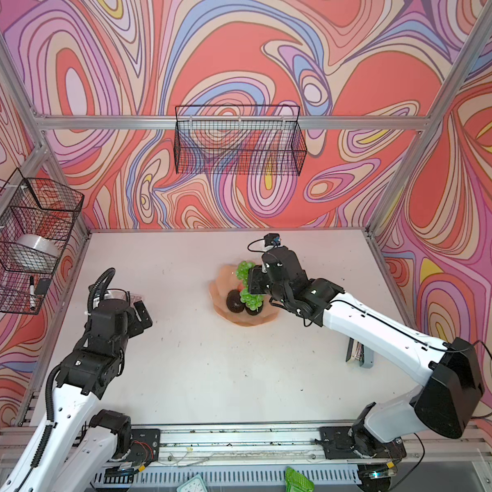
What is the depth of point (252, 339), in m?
0.93
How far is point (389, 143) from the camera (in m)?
1.01
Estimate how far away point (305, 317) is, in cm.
57.2
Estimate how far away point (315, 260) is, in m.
1.14
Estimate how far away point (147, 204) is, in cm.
117.9
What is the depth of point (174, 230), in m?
1.28
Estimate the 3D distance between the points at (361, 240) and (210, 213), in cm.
62.6
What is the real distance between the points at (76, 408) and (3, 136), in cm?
74.1
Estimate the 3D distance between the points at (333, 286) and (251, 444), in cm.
47.7
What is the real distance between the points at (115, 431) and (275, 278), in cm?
46.8
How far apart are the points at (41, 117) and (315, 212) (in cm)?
100.8
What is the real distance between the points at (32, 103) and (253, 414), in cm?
108.0
